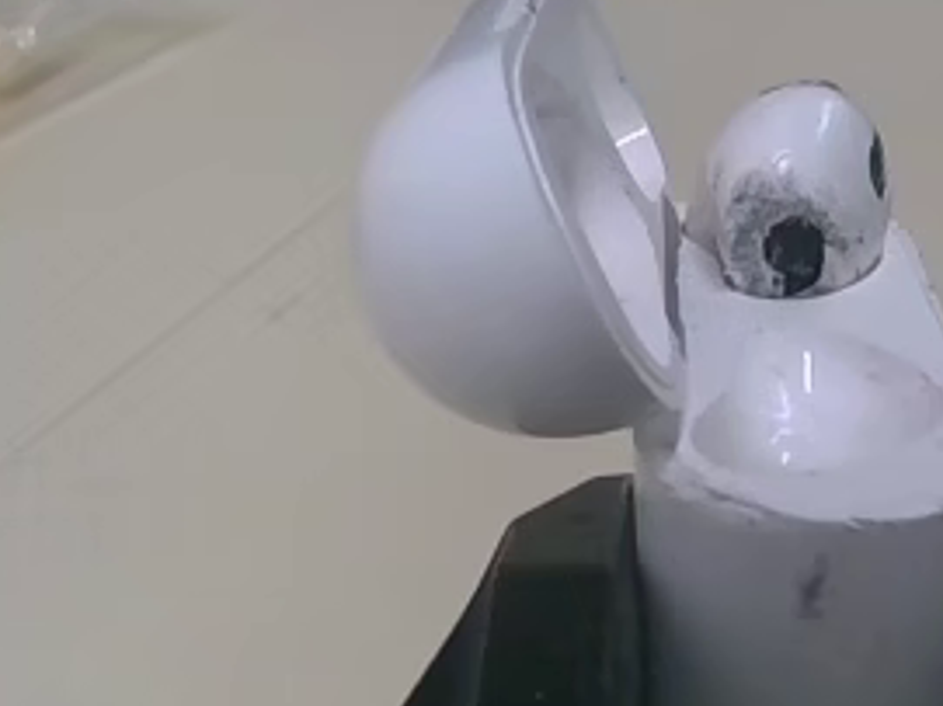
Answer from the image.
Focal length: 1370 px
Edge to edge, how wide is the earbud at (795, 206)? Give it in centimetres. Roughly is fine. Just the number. 1
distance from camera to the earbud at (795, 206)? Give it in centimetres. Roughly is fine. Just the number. 8
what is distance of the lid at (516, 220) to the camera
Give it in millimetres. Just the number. 69
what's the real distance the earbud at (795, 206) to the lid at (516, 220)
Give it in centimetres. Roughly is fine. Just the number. 2
